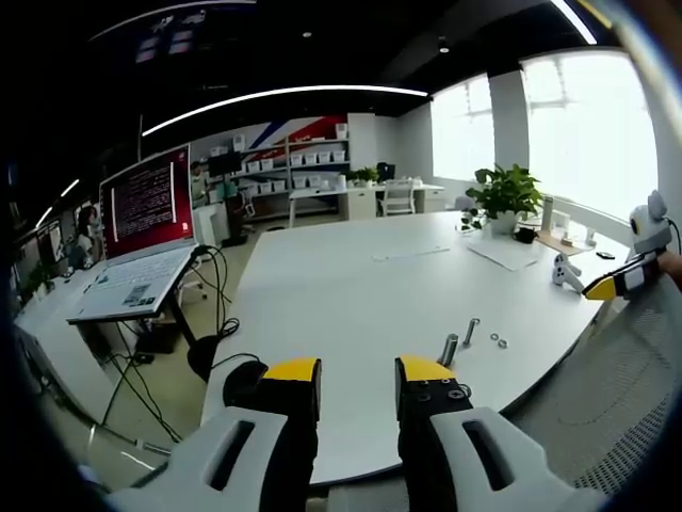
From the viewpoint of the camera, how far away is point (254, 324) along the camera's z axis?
454mm

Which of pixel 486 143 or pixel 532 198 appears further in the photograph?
pixel 486 143

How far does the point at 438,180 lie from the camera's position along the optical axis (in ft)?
14.343

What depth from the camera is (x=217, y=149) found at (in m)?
4.735

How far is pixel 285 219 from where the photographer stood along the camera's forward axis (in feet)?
17.603

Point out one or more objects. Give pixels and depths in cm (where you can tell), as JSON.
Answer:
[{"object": "laptop", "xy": [139, 240]}, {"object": "studs", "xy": [449, 349], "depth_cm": 30.4}]

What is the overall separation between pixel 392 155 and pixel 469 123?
3.050 metres

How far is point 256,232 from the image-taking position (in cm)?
447.2

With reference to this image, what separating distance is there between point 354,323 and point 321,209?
17.137ft

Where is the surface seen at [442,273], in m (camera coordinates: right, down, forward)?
(0.262, 0.044, 0.636)

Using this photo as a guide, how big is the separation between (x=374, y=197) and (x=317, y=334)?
115.48 inches

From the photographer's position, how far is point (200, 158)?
4.653 meters

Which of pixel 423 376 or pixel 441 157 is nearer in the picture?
pixel 423 376

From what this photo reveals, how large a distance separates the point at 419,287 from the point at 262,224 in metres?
5.131

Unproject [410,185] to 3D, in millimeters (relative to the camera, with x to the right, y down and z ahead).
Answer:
(847, -1115, 3213)

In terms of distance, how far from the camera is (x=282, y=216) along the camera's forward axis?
547.2 centimetres

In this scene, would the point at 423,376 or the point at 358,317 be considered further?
the point at 358,317

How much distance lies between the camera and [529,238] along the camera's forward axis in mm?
826
